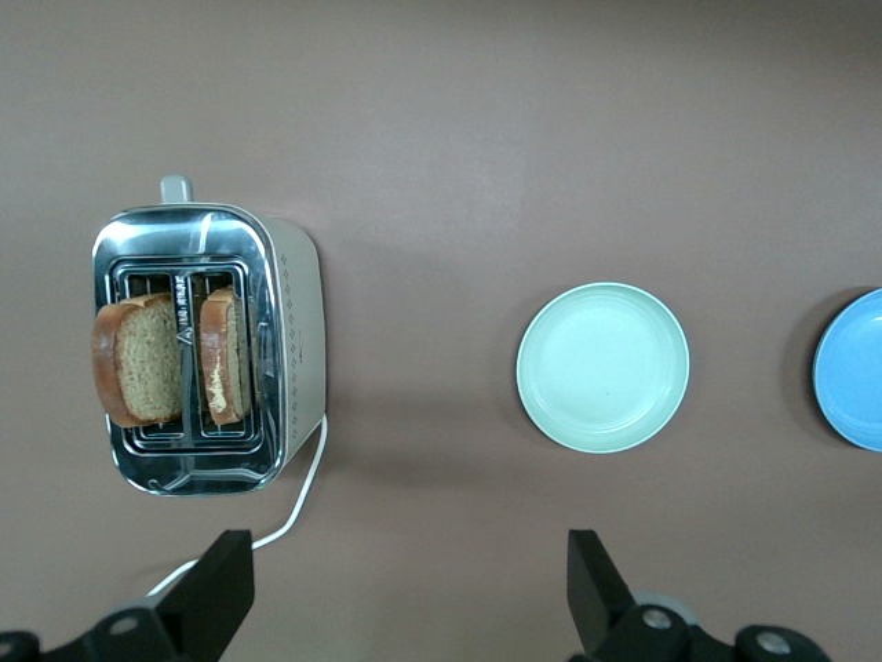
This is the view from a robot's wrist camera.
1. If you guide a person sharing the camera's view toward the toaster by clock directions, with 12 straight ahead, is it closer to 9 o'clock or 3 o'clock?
9 o'clock
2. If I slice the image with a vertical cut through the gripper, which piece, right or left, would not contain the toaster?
right
